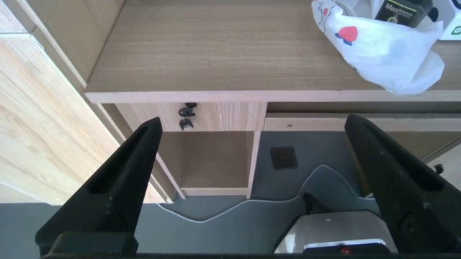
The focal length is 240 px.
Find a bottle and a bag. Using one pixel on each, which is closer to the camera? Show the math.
Bottle: at (402, 11), depth ≈ 38.3 cm
Bag: at (383, 47), depth ≈ 34.7 cm
Depths: 34.7 < 38.3
Closer to the camera: bag
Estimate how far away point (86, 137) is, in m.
0.53
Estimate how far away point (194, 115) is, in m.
0.45
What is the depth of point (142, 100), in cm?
41.7
